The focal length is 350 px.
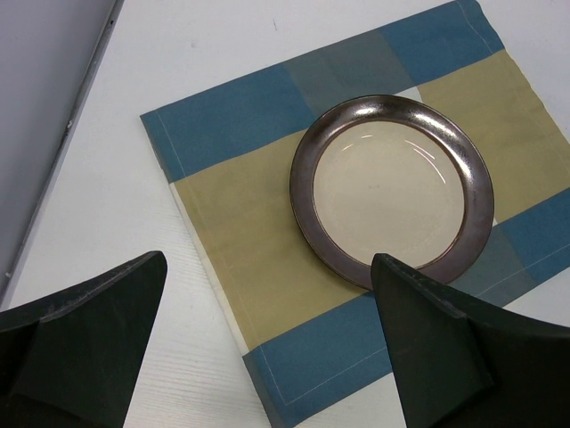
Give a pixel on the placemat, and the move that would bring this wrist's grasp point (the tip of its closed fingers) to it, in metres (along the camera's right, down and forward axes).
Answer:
[240,232], offset (-0.038, -0.004, 0.223)

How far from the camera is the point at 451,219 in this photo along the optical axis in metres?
0.38

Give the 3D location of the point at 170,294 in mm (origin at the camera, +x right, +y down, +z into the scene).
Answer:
(-113, 76, 354)

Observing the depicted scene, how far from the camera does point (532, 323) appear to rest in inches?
2.94

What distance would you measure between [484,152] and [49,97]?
51.6cm

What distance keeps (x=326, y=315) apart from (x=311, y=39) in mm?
336

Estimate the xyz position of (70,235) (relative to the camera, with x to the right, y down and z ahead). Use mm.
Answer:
(-221, 17, 362)

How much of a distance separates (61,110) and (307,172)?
11.82 inches

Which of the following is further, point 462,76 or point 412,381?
point 462,76

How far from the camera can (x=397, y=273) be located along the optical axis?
118 mm

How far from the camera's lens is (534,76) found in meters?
0.45

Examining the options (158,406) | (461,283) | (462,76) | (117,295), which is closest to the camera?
(117,295)

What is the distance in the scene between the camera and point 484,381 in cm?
6.8

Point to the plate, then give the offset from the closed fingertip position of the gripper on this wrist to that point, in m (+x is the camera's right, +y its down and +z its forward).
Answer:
(392, 192), offset (0.129, -0.048, 0.238)

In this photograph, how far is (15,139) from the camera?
36.9 cm

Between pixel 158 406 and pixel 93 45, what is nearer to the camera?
pixel 158 406

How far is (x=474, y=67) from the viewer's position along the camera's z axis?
0.44m

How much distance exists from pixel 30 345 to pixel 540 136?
53.3cm

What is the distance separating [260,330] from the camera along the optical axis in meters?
0.35
